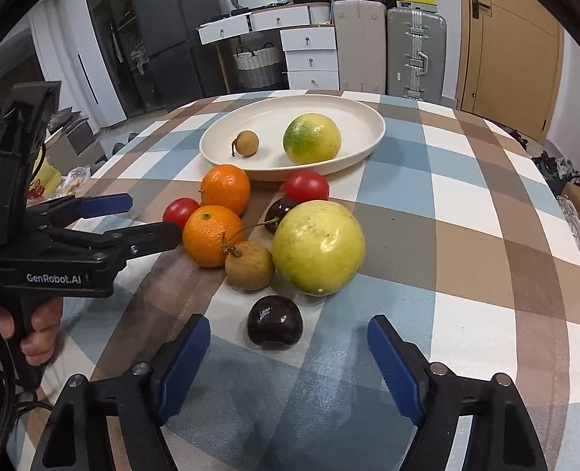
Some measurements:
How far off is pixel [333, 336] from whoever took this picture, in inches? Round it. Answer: About 5 in.
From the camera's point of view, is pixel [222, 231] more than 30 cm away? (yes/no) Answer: No.
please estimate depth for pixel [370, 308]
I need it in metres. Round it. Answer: About 0.13 m.
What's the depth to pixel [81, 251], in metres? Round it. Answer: About 0.09 m.
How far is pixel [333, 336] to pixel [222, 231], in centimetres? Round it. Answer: About 9 cm.
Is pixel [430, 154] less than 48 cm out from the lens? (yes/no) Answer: Yes.
